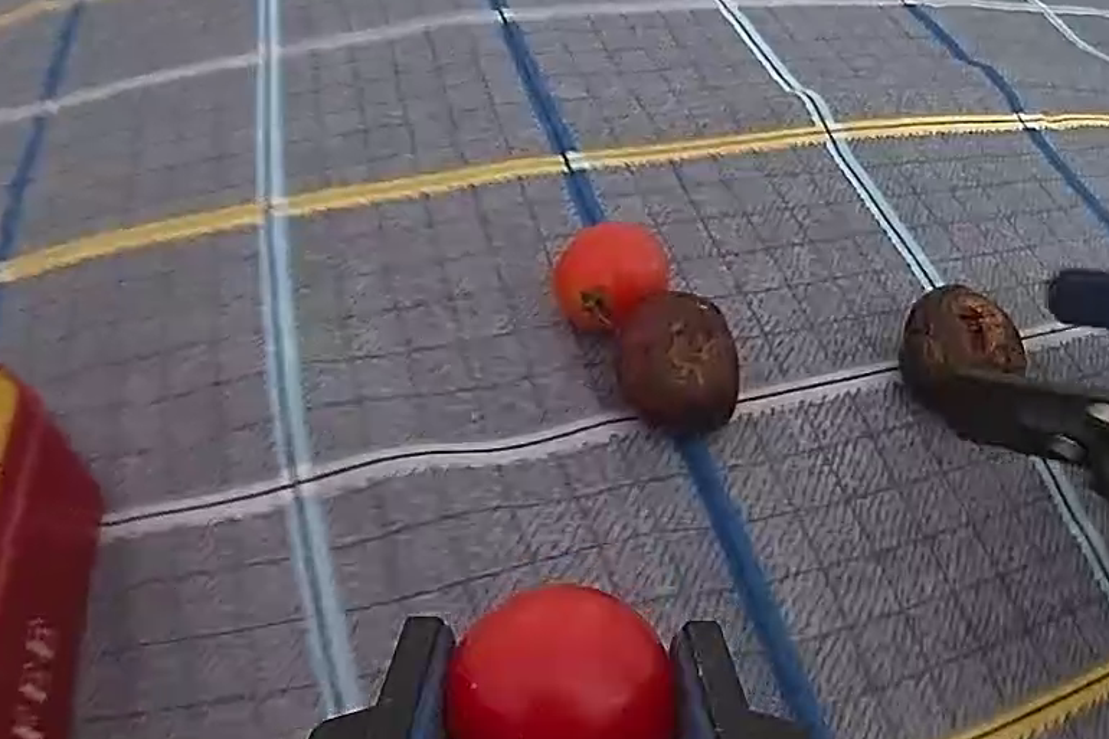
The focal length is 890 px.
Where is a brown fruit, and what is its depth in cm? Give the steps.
Location: (677, 352)
Edge pixels: (678, 291), (678, 432)
Size in pixels = 432 - 291 = 141 px
Real size ≈ 3.7 cm
Distance = focal length · real size / size in pixels = 890 · 3.7 / 141 = 23.4 cm
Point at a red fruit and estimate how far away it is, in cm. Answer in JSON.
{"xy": [556, 683], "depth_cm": 10.2}
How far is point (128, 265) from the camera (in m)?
0.267
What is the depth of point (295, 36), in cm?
34.9
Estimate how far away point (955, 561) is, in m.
0.215
